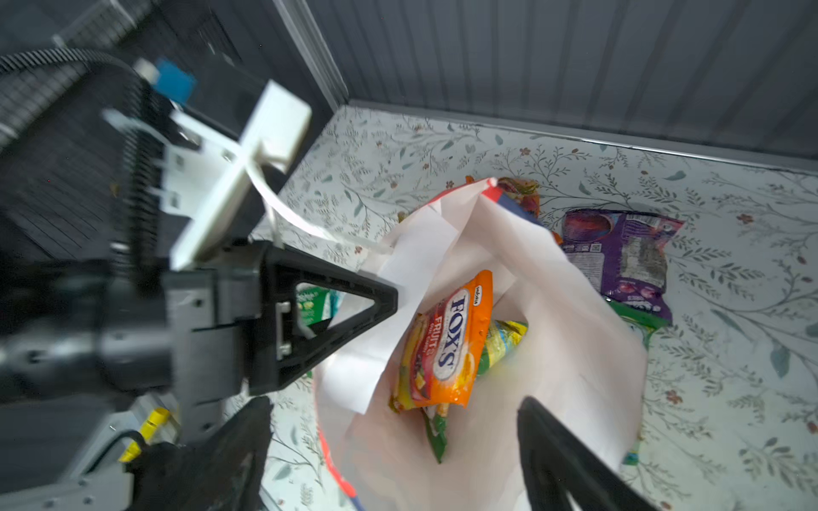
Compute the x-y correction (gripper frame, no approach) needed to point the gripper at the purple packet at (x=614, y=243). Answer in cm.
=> Right: 29.8 cm, down: 7.8 cm
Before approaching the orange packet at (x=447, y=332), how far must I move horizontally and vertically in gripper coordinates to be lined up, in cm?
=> Right: 5.5 cm, down: 11.0 cm
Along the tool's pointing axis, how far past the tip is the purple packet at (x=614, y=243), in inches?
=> 11.0 in
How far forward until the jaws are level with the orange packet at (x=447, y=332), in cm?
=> 15.6 cm
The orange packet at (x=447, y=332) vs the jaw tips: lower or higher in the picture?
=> Higher
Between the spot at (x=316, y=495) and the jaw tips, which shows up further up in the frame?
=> The jaw tips
